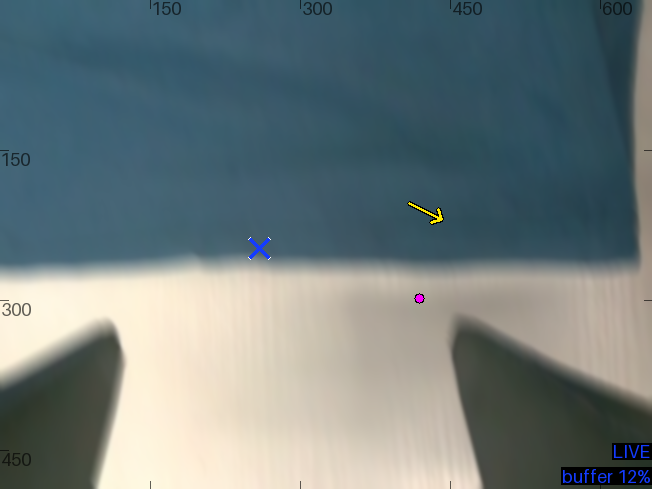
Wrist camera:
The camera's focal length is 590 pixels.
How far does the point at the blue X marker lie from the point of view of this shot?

29.4 centimeters

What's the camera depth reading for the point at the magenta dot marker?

26.9 centimeters

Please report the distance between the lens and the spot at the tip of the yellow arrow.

26.8 centimeters

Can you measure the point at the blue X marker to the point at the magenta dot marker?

8.4 centimeters

